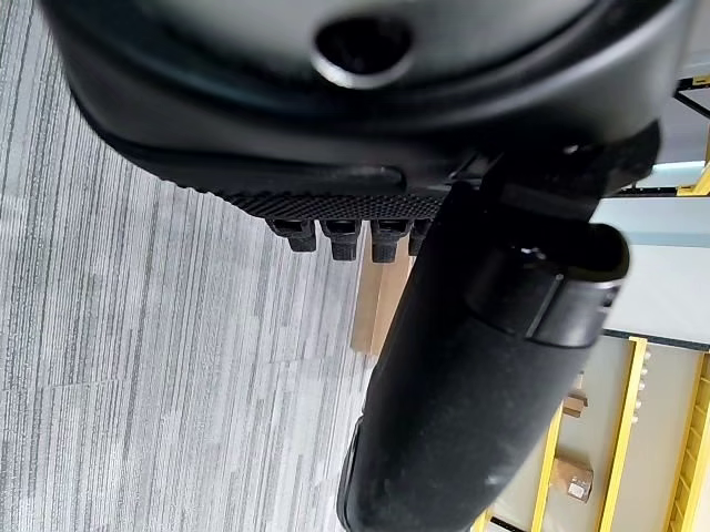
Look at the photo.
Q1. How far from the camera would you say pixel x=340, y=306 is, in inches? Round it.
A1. It's roughly 44 in from the lens.

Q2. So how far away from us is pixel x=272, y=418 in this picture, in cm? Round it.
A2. Looks like 93 cm.

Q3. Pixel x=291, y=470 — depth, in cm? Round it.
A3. Around 102 cm.

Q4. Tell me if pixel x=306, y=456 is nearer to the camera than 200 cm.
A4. Yes

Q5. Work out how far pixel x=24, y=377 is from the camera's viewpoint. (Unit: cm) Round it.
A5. Looks like 50 cm.

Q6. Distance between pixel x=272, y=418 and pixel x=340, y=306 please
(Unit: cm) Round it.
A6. Roughly 39 cm.

